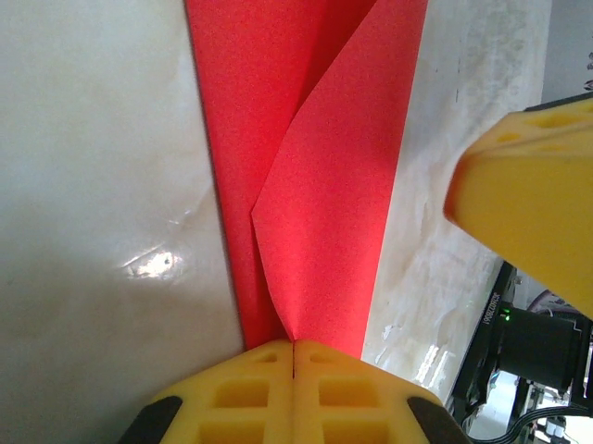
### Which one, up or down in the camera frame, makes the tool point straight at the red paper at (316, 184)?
Up.

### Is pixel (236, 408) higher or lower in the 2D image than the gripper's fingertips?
Lower.

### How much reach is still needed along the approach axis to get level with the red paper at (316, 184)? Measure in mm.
21 millimeters.

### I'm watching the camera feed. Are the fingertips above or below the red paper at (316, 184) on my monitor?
Below.

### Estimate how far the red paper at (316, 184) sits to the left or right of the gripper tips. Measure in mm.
Right by 6 millimeters.

